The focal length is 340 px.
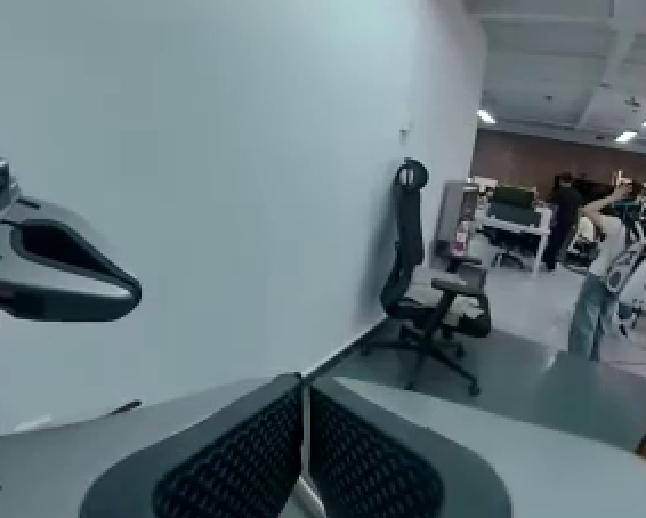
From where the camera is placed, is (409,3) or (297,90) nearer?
(297,90)

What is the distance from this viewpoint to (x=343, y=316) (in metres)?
1.76

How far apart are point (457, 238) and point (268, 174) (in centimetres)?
138.4

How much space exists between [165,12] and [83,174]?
1.305 feet

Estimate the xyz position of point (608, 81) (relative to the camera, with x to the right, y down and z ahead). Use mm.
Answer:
(3133, -1801, 2828)

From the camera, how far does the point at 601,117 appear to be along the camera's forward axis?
12.910 ft

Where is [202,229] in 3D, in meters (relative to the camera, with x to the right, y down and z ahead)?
(-0.324, -0.075, 0.892)

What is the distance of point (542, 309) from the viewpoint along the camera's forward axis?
3.29m

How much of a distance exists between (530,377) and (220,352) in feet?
6.27

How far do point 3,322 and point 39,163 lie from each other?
0.33 meters

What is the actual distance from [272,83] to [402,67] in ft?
3.05

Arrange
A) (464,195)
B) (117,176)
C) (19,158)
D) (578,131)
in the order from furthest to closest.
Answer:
(578,131)
(464,195)
(117,176)
(19,158)

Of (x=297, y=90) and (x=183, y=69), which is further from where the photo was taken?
(x=297, y=90)

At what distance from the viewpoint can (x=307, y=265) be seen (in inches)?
53.41

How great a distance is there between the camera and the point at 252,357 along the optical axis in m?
1.25

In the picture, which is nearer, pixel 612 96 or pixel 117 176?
pixel 117 176

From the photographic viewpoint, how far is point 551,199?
478.0 centimetres

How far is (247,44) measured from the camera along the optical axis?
798 millimetres

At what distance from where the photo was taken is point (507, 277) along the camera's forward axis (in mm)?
4340

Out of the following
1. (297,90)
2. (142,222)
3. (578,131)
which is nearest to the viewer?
(142,222)

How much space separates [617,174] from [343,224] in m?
5.25

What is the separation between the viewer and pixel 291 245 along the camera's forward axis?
4.044 feet

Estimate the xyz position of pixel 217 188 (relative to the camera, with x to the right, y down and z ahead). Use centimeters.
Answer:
(-28.3, -18.7, 88.9)
